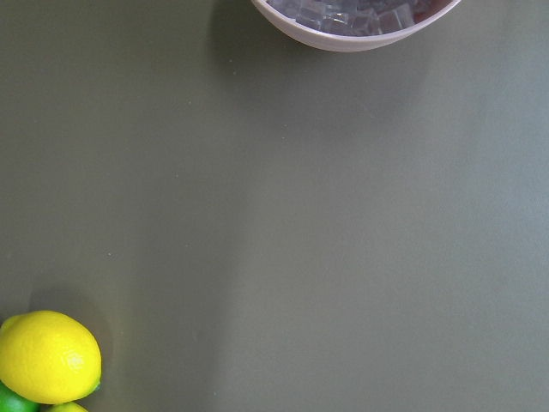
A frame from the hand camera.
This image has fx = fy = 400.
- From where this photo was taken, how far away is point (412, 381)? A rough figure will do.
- 365mm
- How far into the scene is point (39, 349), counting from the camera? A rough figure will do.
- 317mm
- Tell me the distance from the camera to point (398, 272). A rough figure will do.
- 365mm
